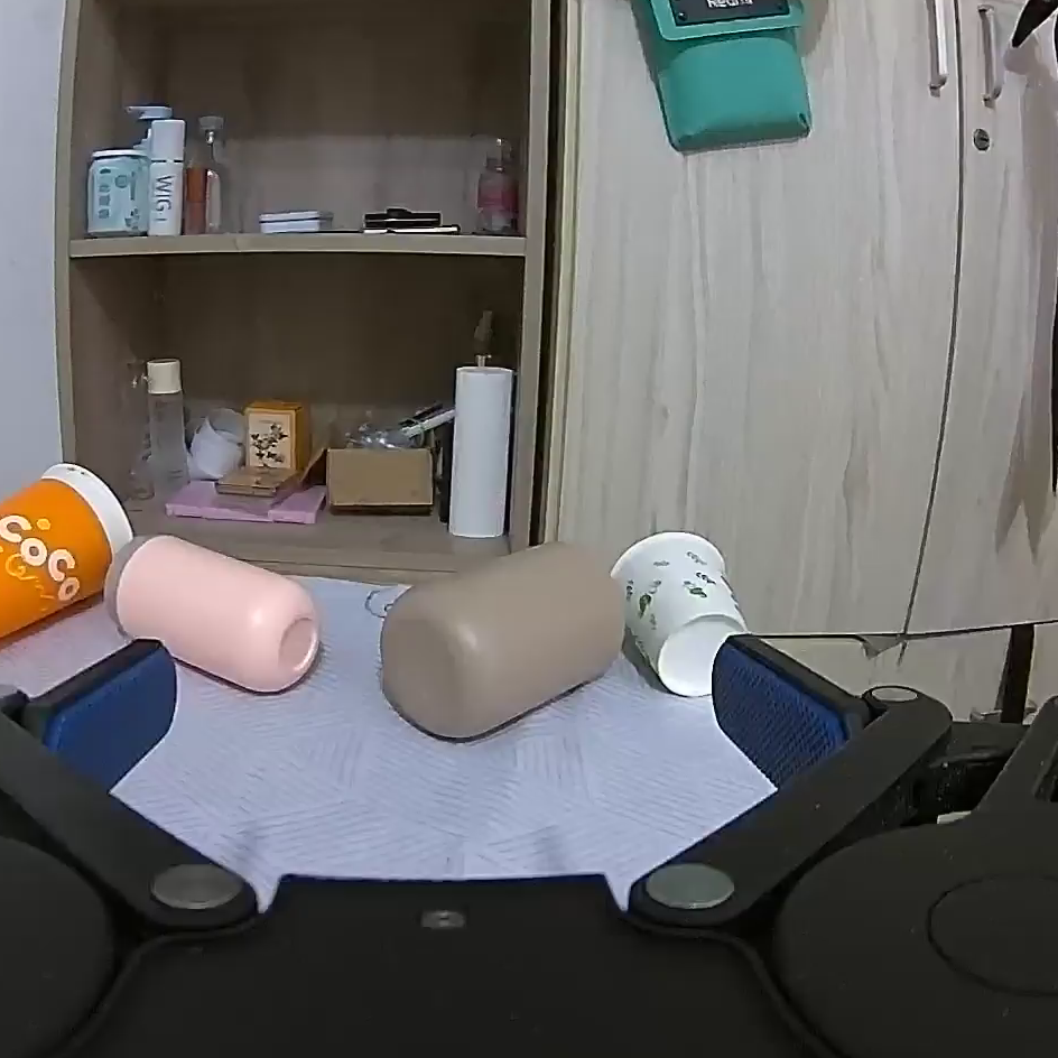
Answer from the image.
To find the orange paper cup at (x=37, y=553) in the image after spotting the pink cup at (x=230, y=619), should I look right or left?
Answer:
left
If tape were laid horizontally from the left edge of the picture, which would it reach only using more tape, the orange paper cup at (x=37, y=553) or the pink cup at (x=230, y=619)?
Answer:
the pink cup
